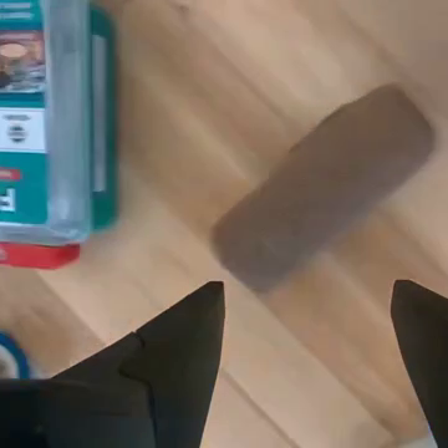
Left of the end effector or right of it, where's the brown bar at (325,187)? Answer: right
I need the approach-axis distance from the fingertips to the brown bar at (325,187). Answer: about 8.2cm
